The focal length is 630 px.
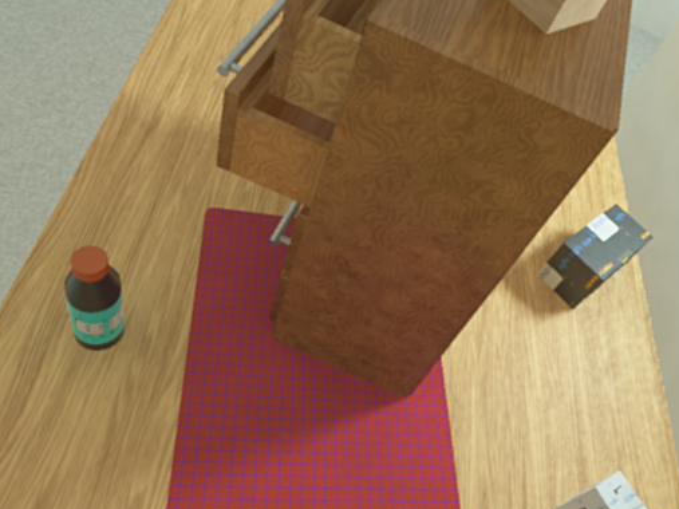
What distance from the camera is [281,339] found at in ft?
2.306

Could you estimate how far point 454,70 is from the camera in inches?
15.13

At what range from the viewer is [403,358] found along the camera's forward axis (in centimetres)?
64.5

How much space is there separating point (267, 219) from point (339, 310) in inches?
8.92

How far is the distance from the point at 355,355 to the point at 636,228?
1.469ft

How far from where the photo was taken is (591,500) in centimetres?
60.0

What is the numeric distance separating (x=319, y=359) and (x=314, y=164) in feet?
0.892

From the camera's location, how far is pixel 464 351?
757 millimetres

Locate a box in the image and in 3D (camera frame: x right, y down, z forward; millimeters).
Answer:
[593, 255], at (326, 1, 793)

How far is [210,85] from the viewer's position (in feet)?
3.019

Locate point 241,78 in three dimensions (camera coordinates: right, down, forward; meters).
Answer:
(-0.075, -0.136, 0.494)

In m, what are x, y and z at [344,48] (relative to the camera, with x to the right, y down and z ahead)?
(0.004, -0.137, 0.422)

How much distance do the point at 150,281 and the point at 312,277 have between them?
0.220m

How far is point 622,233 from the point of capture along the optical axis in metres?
0.829

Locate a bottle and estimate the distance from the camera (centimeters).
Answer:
(94, 299), 58.7 centimeters

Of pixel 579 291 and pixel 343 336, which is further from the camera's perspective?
pixel 579 291

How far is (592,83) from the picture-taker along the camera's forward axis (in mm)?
402
